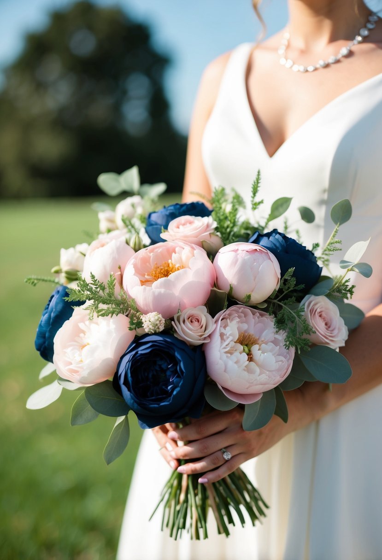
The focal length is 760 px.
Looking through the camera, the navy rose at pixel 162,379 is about 0.767 metres away.
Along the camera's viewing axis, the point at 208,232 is 0.835 metres out.
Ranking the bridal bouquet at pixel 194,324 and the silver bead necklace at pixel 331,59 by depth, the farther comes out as the silver bead necklace.
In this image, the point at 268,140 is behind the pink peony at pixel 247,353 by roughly 0.285 metres.
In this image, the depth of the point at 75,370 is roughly 0.786 metres.
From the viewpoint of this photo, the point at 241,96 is 1.104 metres away.
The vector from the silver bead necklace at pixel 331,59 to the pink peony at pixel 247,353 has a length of 0.492 metres.
